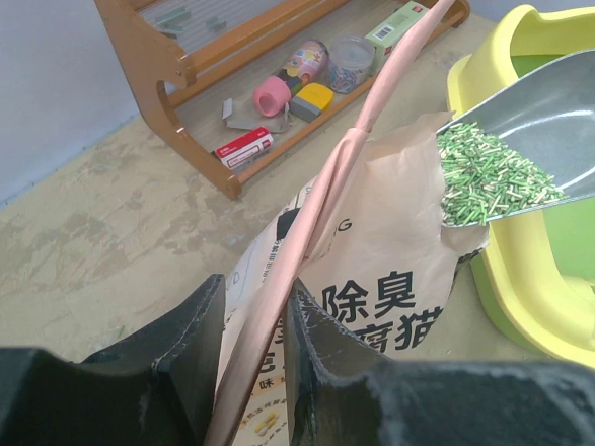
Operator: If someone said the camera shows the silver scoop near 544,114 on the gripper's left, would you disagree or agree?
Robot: disagree
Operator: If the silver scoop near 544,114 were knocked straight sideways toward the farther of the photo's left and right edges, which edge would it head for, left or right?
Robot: left
